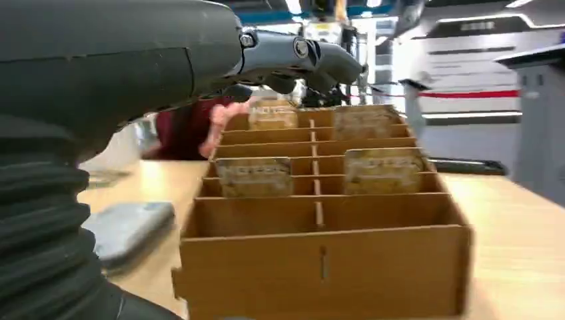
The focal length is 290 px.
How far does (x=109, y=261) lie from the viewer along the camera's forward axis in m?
0.28

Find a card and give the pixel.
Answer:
(252, 177)
